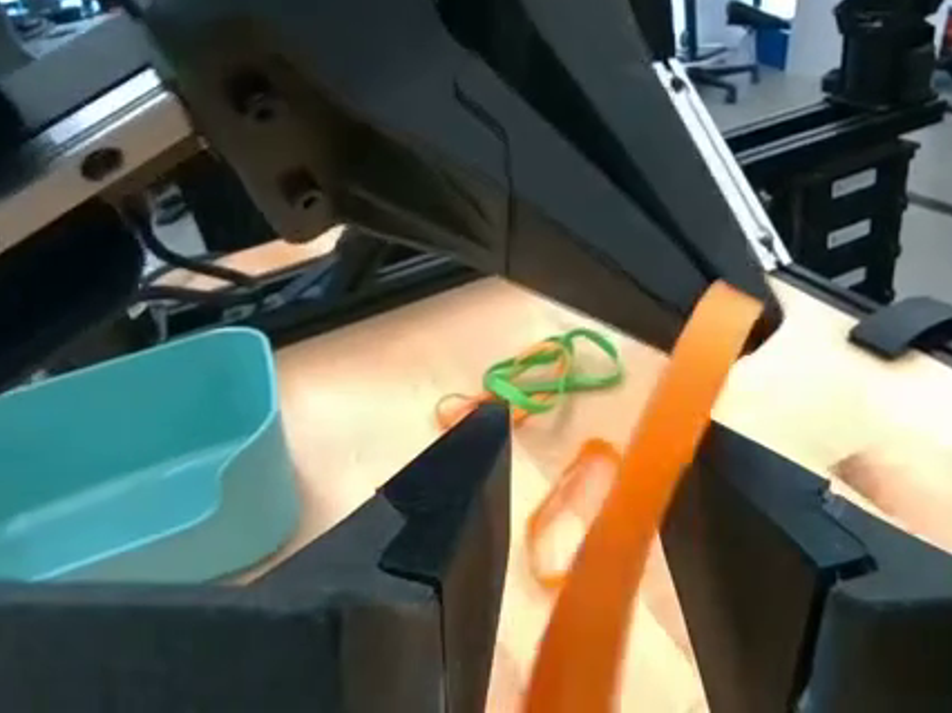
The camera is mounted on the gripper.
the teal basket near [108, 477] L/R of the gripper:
Left.
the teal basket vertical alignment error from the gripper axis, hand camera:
12.4 cm down.
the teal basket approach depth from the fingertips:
18.4 cm.
